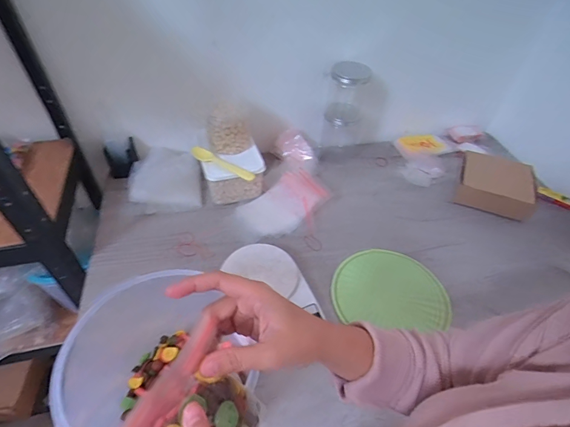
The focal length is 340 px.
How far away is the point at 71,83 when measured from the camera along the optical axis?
740mm

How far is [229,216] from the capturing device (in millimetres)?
756

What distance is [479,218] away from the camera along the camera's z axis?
2.650 ft

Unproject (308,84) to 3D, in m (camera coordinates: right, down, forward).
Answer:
(0.061, -0.329, 0.882)

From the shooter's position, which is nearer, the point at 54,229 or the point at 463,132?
the point at 54,229

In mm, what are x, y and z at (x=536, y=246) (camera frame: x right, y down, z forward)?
(545, 72, 747)

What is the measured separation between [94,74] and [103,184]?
0.28m

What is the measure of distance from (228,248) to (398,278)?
0.34 metres

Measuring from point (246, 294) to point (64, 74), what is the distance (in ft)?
2.38

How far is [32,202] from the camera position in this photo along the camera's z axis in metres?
0.55

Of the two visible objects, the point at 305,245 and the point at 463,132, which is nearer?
the point at 305,245

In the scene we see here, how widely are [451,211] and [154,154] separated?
0.73 meters

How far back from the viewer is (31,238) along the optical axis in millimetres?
569

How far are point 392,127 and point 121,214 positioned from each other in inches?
29.09

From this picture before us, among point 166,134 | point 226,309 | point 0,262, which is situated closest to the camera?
point 226,309

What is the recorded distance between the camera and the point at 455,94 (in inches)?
32.16

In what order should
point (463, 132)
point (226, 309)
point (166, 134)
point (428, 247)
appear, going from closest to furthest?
point (226, 309) → point (428, 247) → point (166, 134) → point (463, 132)

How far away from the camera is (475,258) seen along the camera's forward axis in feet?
2.37

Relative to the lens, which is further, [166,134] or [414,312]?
[166,134]

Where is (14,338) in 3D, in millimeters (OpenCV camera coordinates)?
(-632, 292, 803)

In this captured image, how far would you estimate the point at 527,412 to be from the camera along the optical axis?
199 mm

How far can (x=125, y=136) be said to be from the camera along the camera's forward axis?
0.83 meters

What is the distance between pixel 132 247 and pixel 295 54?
0.57 m
